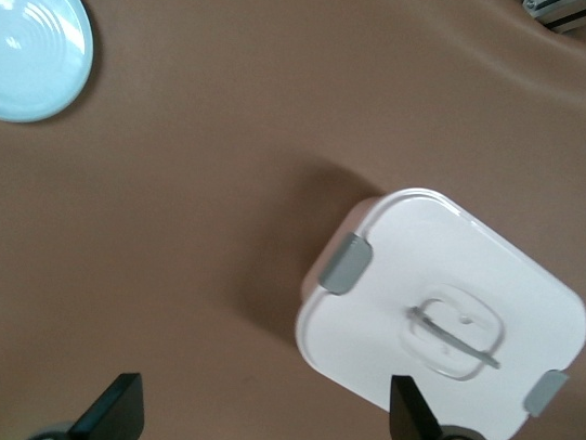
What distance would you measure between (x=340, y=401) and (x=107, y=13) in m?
0.622

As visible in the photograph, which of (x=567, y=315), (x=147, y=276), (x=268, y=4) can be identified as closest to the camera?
(x=567, y=315)

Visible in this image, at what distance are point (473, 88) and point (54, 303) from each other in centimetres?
64.5

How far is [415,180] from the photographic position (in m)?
0.597

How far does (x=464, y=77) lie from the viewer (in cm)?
58.1

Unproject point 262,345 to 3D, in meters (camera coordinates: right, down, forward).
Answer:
(-0.045, 0.184, 0.609)

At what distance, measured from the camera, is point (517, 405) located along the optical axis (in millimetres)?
501

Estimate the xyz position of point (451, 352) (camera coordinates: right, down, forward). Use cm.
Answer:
(18.3, 15.4, 47.8)

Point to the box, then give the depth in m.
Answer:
(447,311), 0.468 m

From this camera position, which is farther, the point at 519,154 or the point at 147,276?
the point at 519,154

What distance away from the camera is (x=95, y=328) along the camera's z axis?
0.573 meters

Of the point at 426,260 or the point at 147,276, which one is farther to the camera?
the point at 147,276

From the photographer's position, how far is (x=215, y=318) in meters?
0.593

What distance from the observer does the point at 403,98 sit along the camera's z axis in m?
0.575

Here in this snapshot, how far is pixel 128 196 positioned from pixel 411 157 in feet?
1.268

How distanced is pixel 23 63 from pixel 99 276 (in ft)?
0.903

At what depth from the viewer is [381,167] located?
587 millimetres

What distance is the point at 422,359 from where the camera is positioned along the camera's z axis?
0.474 m
